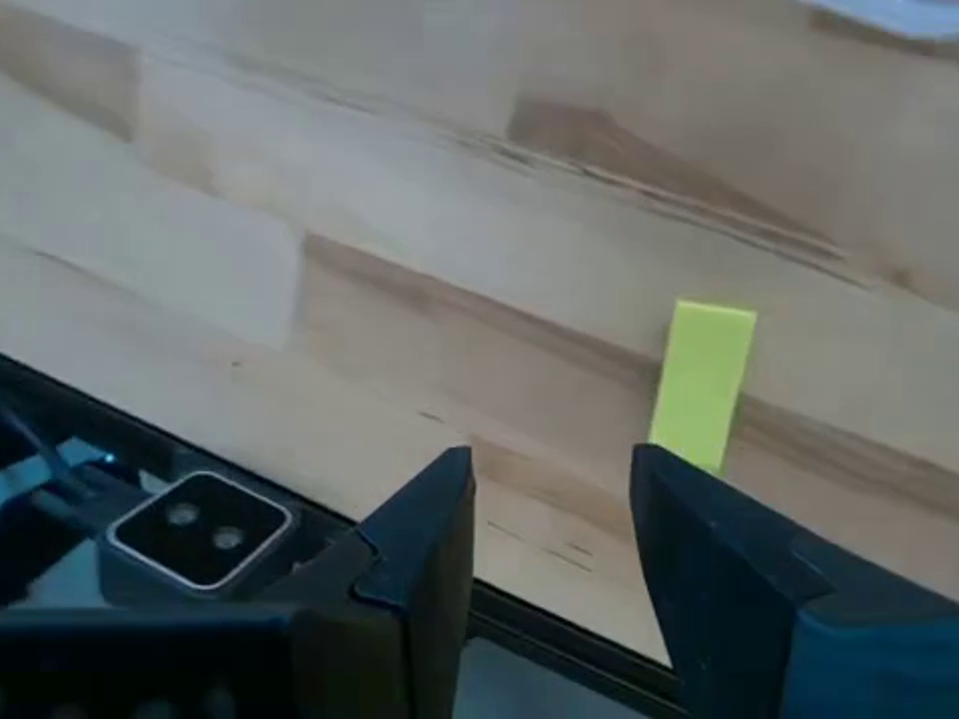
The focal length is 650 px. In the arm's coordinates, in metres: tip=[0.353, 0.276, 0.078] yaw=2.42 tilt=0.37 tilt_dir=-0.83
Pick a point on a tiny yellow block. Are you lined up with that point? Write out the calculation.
Tiny yellow block: pixel (706, 374)
Going straight down, the gripper lands at: (638, 346)
Error right in the image: about 0.019 m
Error up in the image: about -0.006 m
Image right, in the arm's axes = (cos(yaw), sin(yaw)) = (cos(2.42), sin(2.42)) = (-0.751, 0.661)
Image up, in the arm's axes = (-sin(yaw), cos(yaw)) = (-0.661, -0.751)
Move = error right * image right + error up * image up = 0.019 * (-0.751, 0.661) + (-0.006) * (-0.661, -0.751) = (-0.010, 0.017) m
Goal = tip + move = (0.353, 0.276) + (-0.010, 0.017) = (0.343, 0.293) m
Distance to move = sqrt((-0.010)^2 + 0.017^2) = 0.01972 m
Lined up (within 0.02 m)? 0.01972 < 0.02, so yes
